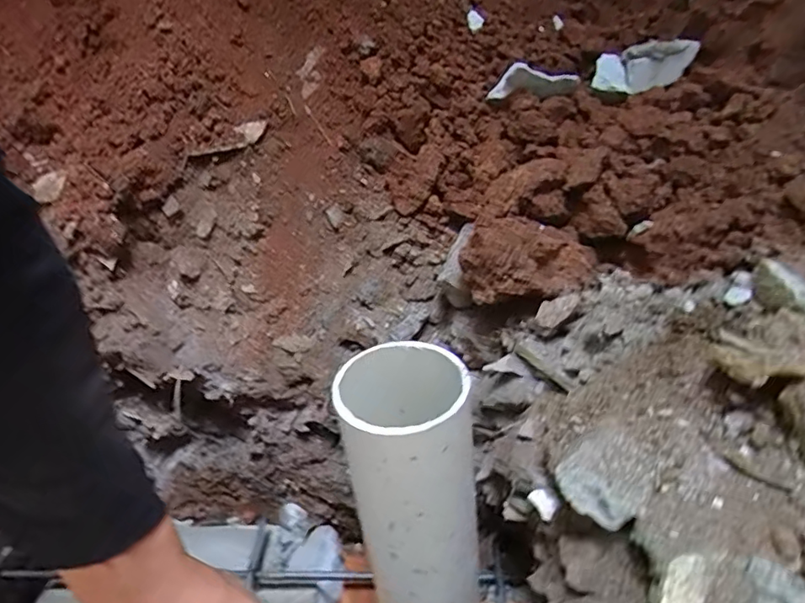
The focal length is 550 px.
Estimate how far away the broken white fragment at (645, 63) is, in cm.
70.0
